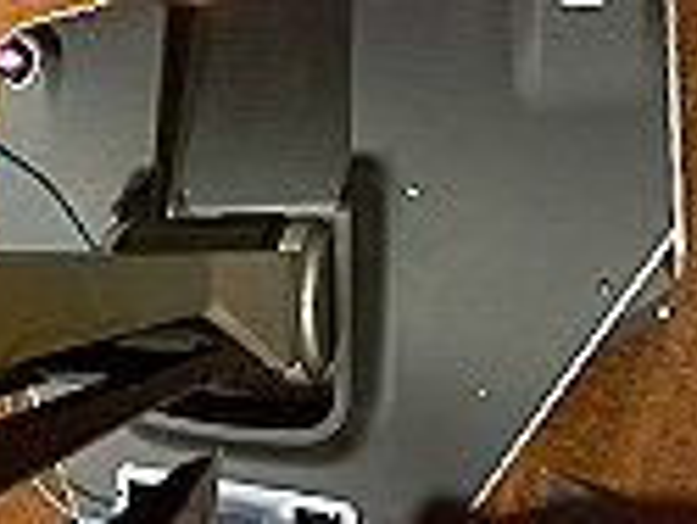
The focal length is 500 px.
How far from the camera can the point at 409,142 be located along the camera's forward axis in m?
0.394

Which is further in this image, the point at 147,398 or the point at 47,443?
the point at 147,398

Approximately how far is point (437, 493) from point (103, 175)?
1.346 feet

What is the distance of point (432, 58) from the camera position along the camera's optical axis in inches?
15.70

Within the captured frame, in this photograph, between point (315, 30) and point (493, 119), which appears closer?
point (493, 119)

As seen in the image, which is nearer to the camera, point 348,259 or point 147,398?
point 147,398

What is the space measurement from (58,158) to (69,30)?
5.31 inches

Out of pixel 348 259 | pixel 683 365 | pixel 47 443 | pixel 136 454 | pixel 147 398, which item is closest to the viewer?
pixel 47 443

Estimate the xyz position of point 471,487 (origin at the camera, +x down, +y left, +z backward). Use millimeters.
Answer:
(158, -85, -361)

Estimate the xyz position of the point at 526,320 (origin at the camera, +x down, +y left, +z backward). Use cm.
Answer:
(4.1, -12.3, -36.5)

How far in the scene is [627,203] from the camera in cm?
36.1

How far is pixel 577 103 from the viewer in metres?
0.375

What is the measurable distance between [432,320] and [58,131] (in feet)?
1.369

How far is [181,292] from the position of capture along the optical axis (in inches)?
8.26

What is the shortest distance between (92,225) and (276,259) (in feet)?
0.915

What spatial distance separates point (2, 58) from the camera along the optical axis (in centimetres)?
48.3

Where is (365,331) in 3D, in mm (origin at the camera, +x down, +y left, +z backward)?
(52, -12, -377)

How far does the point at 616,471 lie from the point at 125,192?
608 millimetres

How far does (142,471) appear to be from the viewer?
432 mm

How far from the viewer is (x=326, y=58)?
0.448 m

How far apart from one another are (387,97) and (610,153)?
163mm

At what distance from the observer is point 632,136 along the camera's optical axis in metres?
0.365

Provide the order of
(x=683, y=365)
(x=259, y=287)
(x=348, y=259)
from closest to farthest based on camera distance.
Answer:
(x=259, y=287)
(x=348, y=259)
(x=683, y=365)
